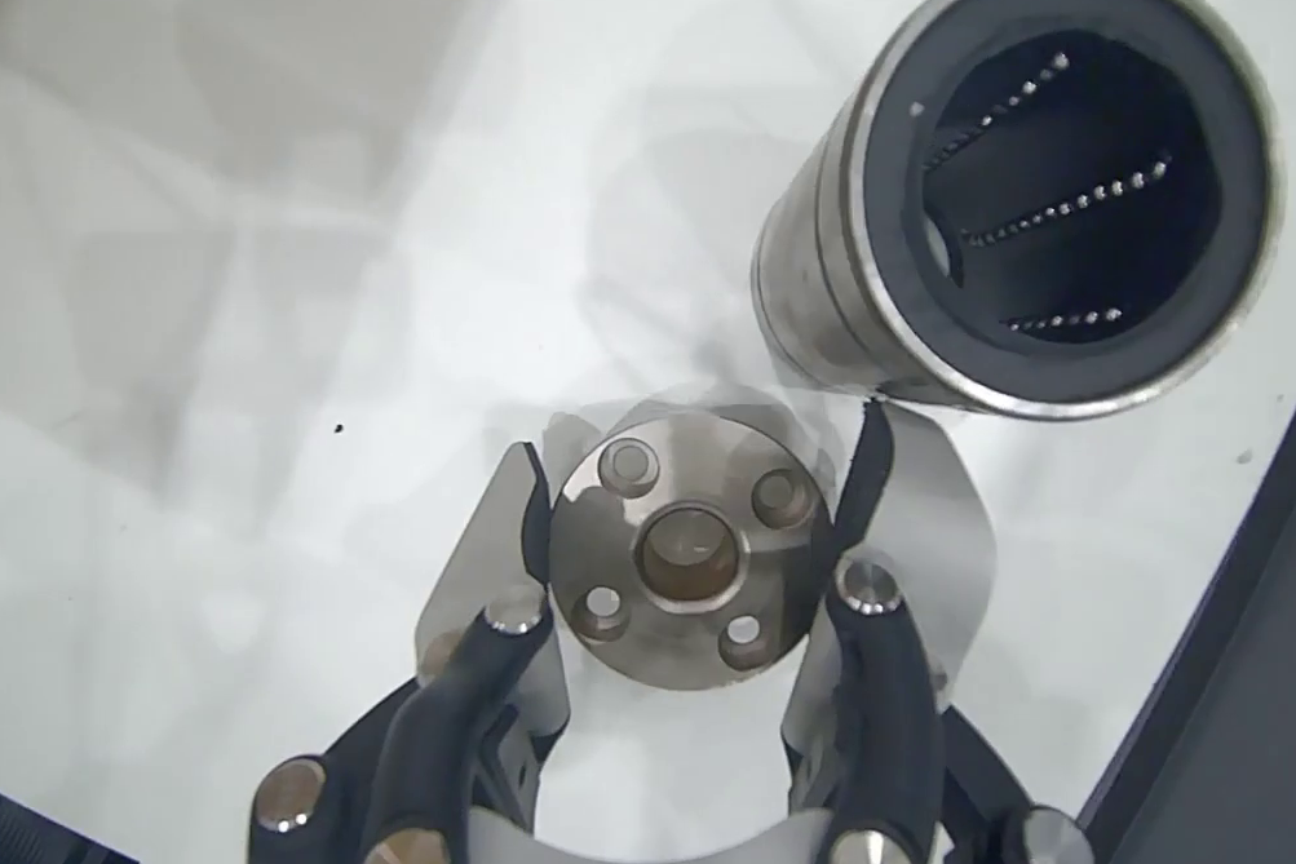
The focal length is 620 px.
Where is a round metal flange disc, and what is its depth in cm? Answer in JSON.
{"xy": [691, 554], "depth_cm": 11.4}
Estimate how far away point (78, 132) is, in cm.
13.2
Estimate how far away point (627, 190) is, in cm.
13.2
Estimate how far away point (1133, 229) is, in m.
0.07
